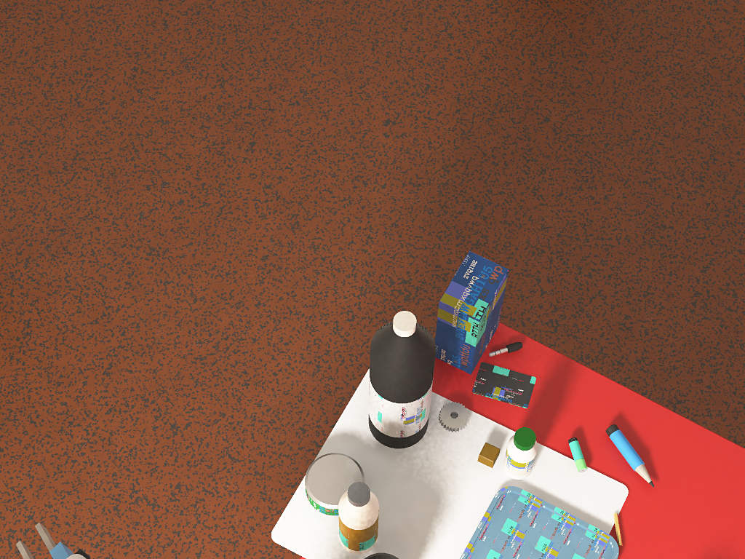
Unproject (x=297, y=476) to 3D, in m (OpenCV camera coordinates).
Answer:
(-0.145, 0.382, 2.826)

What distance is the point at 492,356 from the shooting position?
2191 millimetres

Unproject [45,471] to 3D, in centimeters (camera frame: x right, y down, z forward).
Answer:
(-63.5, 37.2, 282.6)

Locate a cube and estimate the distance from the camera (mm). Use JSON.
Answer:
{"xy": [489, 455], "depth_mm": 2089}

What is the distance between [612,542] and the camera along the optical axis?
2.038 metres

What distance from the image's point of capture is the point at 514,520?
2.062m

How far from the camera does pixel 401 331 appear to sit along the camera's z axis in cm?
186.4

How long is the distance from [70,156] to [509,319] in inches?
40.52

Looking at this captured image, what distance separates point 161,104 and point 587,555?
1.650 metres

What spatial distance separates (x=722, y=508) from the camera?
6.827 ft

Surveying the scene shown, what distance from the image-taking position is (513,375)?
218.1cm

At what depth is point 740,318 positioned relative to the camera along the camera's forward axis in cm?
301.2

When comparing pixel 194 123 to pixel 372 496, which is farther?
pixel 194 123

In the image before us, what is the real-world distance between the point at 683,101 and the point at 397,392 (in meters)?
1.592

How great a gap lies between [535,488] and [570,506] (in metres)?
0.055

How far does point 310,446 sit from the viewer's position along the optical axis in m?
2.858

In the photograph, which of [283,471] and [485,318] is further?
[283,471]

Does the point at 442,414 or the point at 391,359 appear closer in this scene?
the point at 391,359

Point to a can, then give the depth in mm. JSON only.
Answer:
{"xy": [331, 481], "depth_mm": 2054}
